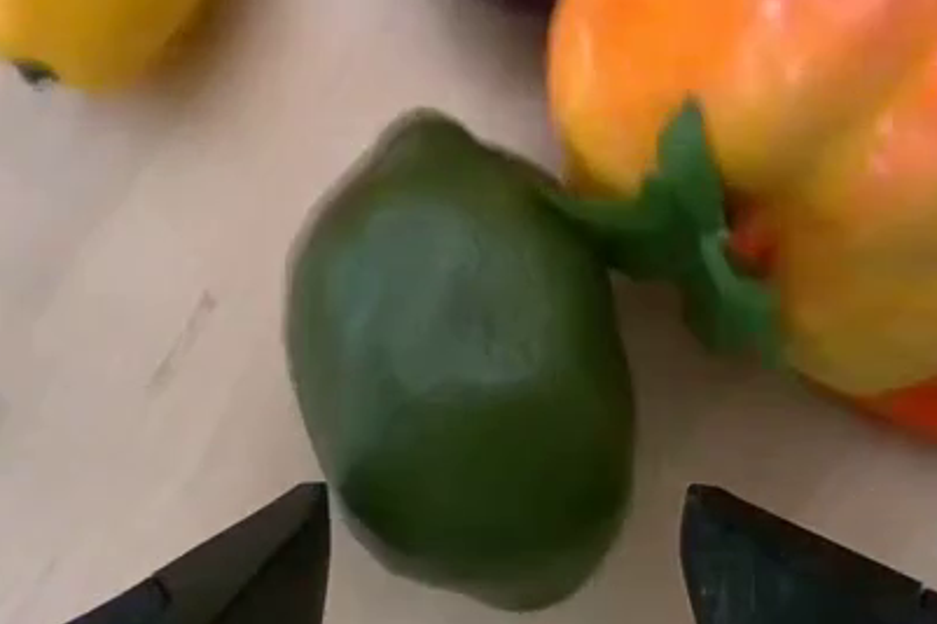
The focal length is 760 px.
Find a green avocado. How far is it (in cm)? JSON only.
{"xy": [459, 391], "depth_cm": 9.5}
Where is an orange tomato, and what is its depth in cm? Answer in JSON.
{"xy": [828, 146], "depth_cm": 8.0}
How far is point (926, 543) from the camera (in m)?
0.138
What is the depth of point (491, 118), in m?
0.141
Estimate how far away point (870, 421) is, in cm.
13.8
